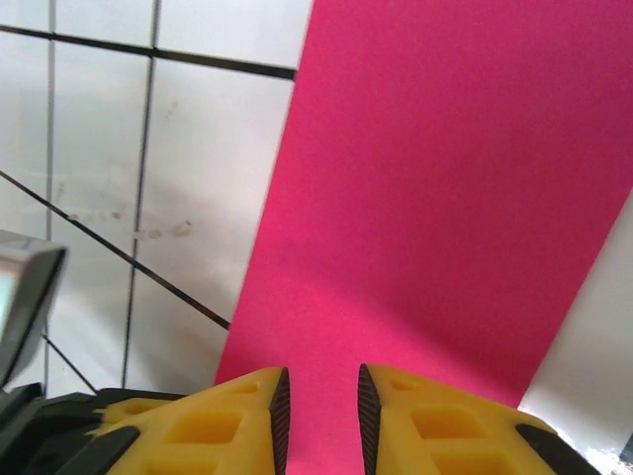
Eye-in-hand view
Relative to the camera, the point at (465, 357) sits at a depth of 0.107 m.
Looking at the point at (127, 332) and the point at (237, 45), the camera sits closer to the point at (237, 45).
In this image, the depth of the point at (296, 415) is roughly 0.146 m.
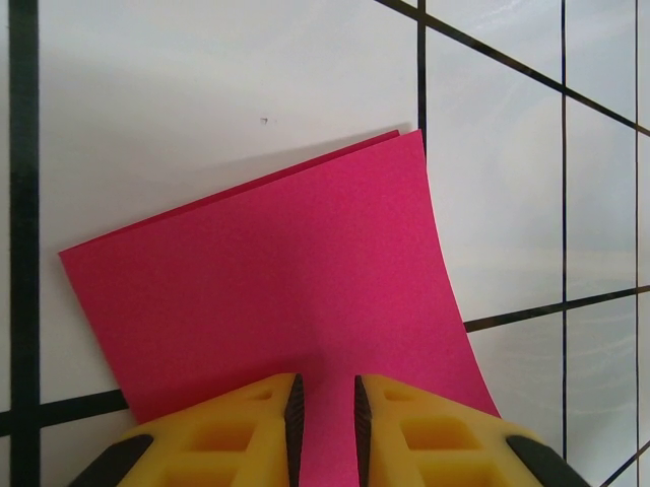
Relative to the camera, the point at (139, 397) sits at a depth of 0.076 m.
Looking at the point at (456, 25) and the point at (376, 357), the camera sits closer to the point at (376, 357).
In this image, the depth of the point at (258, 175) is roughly 0.092 m.
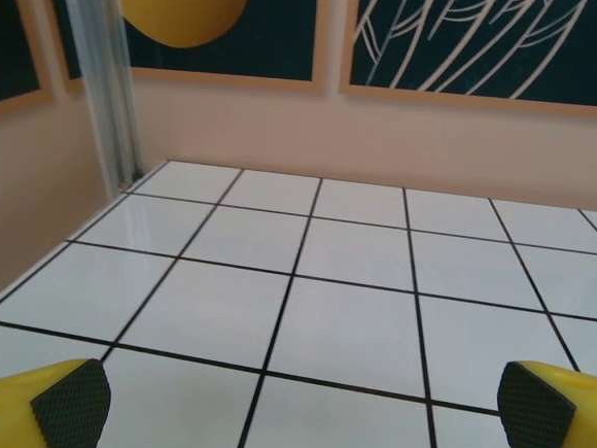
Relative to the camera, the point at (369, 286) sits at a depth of 0.328 m.
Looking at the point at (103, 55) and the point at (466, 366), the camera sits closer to the point at (466, 366).
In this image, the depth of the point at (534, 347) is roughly 0.278 m.
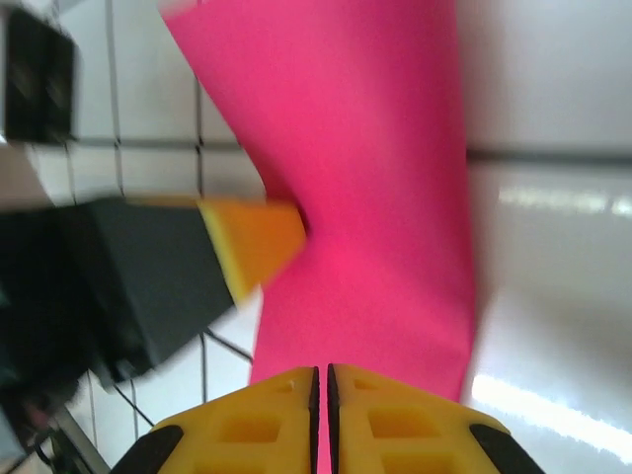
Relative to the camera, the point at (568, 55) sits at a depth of 0.089 m.
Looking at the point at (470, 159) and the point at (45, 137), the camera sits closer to the point at (470, 159).
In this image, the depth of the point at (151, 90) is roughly 0.218 m.
